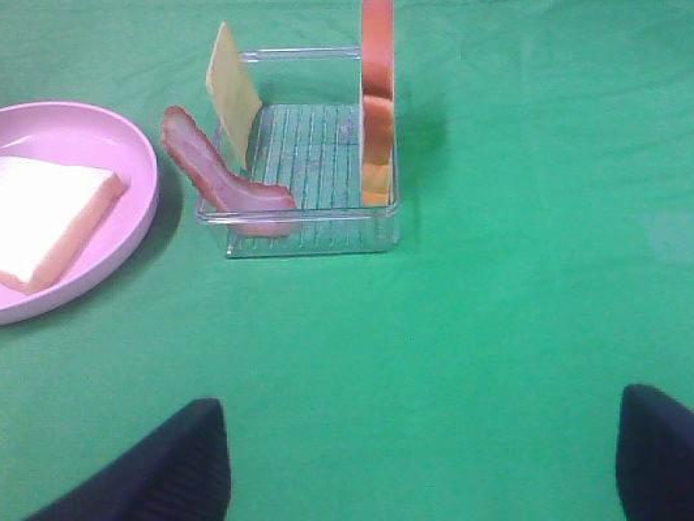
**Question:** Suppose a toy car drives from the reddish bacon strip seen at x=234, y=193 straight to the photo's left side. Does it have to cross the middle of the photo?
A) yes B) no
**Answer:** B

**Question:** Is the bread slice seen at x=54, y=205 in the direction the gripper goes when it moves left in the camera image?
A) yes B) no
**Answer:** A

